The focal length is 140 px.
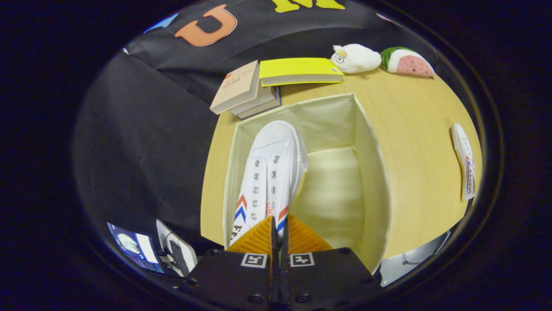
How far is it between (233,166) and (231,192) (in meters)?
0.043

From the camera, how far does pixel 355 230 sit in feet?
0.691

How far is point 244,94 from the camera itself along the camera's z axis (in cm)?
34.7

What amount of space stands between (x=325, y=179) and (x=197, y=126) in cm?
86.0

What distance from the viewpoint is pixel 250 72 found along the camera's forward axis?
38.7 cm

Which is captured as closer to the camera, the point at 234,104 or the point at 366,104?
the point at 366,104

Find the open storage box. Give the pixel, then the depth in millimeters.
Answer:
(371, 173), 163 millimeters

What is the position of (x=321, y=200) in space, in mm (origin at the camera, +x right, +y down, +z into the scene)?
(88, 100, 272)

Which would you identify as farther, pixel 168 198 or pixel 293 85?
pixel 168 198

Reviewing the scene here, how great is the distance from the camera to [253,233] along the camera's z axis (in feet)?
0.312

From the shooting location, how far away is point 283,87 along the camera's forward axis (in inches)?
18.63

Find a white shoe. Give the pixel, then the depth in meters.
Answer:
(269, 177), 0.142 meters

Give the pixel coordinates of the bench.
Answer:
(414, 129)

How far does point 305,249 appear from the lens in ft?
0.242

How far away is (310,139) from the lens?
257 mm

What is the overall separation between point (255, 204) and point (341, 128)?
0.617 feet

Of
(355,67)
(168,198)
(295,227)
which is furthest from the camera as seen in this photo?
(168,198)

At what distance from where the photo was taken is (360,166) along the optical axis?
0.826 feet

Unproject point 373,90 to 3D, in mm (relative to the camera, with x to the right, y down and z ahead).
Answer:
(296, -246, 310)

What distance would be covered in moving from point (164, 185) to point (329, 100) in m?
0.905
